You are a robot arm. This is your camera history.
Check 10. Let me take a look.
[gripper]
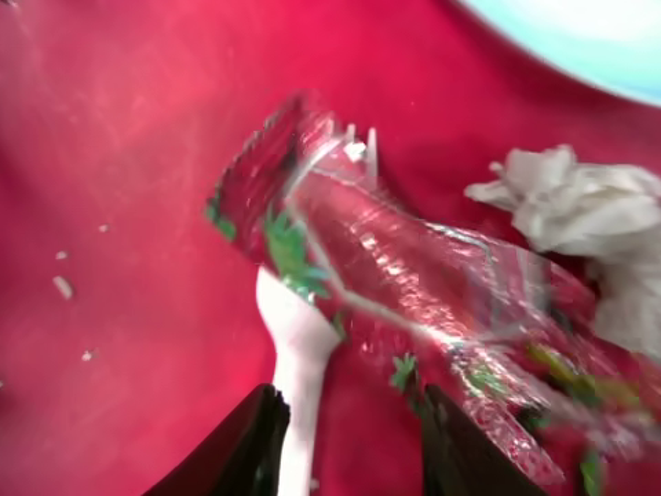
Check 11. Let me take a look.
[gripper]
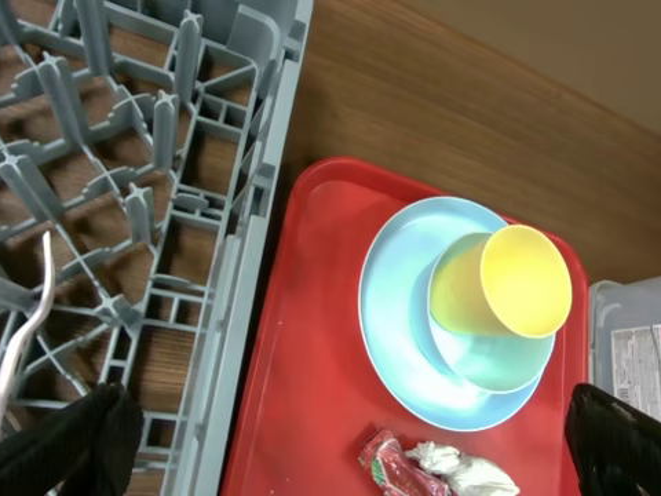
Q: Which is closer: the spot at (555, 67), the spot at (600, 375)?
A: That's the spot at (600, 375).
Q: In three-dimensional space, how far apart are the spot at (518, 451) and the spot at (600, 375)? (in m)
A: Estimated: 0.111 m.
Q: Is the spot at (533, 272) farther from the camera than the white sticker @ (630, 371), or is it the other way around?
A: The white sticker @ (630, 371) is the more distant one.
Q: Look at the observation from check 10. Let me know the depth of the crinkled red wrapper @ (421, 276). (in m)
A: That's 0.098 m.
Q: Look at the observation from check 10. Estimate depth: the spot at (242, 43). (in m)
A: That's 0.103 m.
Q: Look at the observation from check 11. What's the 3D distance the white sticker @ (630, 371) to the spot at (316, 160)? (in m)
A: About 0.320 m, straight-line.
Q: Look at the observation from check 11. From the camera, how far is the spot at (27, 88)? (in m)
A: Its depth is about 0.275 m.
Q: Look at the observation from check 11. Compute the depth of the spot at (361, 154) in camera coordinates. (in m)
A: It's 0.378 m away.
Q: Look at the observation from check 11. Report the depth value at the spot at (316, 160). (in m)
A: The camera is 0.362 m from the spot at (316, 160).
